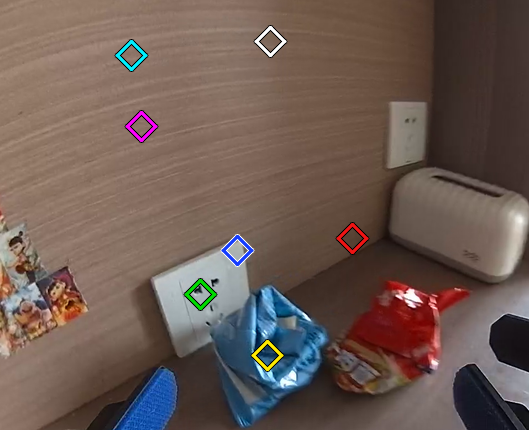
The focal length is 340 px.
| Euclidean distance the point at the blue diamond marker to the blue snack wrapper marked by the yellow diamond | 10 cm |
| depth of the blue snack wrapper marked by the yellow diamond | 20 cm |
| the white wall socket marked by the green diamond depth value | 27 cm |
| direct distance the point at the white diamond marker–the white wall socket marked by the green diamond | 22 cm |
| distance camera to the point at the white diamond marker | 25 cm |
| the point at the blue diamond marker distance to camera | 29 cm |
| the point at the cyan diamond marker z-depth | 20 cm |
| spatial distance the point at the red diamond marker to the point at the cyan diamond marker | 31 cm |
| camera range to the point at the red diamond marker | 40 cm |
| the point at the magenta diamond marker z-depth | 22 cm |
